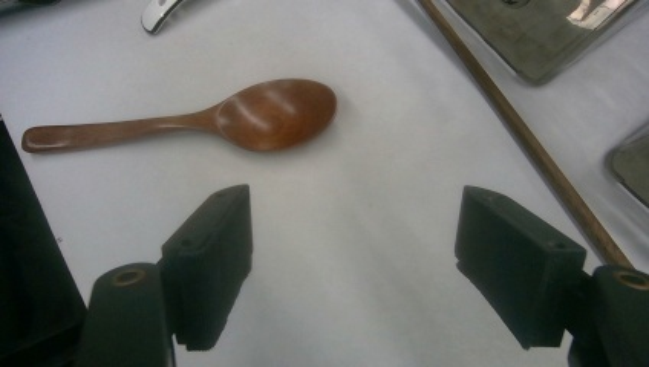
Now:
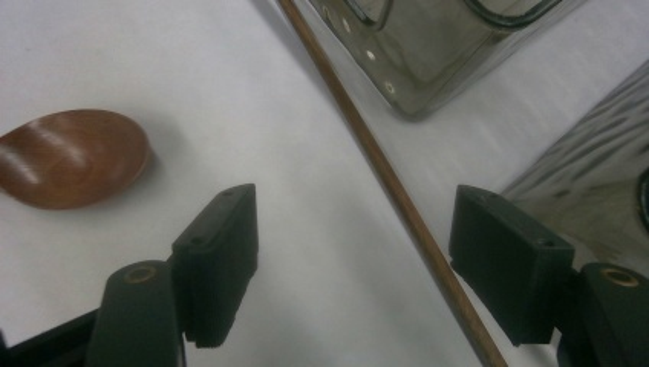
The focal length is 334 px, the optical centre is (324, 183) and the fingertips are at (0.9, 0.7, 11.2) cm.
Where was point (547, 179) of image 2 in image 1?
out of view
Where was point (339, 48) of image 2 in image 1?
[467, 33]
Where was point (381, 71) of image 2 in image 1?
[507, 46]
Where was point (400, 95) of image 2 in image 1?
[524, 66]
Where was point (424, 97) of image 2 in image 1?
[546, 66]
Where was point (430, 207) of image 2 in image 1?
[558, 152]
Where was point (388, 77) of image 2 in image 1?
[512, 51]
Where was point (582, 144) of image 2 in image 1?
out of view
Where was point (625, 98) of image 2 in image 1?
out of view
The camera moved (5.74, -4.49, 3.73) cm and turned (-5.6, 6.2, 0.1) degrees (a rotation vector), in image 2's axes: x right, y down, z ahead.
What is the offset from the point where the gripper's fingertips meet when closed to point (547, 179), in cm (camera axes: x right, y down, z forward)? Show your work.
Match in image 1: out of view, so can't triangulate
Depth ~ 12.6 cm
Right of the camera = (x - centre x) * depth / focal length = (547 - 324) * 12.6 / 334 = 8.4 cm
Down from the camera = (y - centre y) * depth / focal length = (179 - 183) * 12.6 / 334 = -0.2 cm
Offset = (right, down, depth) - fingertips = (8.4, -0.2, 12.6) - (0.9, 0.7, 11.2) = (7.5, -0.9, 1.4) cm
Is that point where the fingertips would close? no
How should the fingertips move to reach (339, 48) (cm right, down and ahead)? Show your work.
Match in image 1: (467, 33)
Lens distortion: small
Without the rotation = (467, 33) rotated by (5.6, -6.2, -0.1) degrees = (432, -1)
Disparity in x = 432 - 339 = 93 px
Pixels from centre = 432 - 324 = 108 px
Depth = (focal length * move right - pixels from centre * move ahead) / disparity = (334 * 5.74 - 108 * 3.73) / 93 = (1917.16 - 402.84) / 93 = 1514.32 / 93 = 16.3 cm
Right of the camera = (x - centre x) * depth / focal length = (339 - 324) * 16.3 / 334 = 0.7 cm
Down from the camera = (y - centre y) * depth / focal length = (48 - 183) * 16.3 / 334 = -6.6 cm
Offset = (right, down, depth) - fingertips = (0.7, -6.6, 16.3) - (0.9, 0.7, 11.2) = (-0.2, -7.3, 5.1) cm
Is that point where the fingertips would close? no
